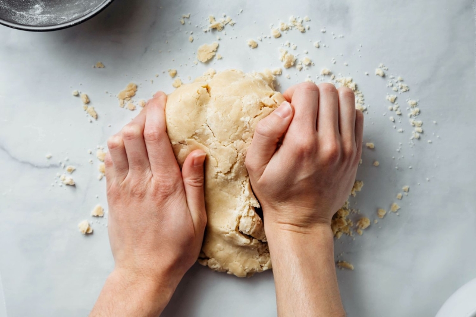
[request] What's your best estimate of how long the ball of dough is (inches)?
[reply] 8.3 inches
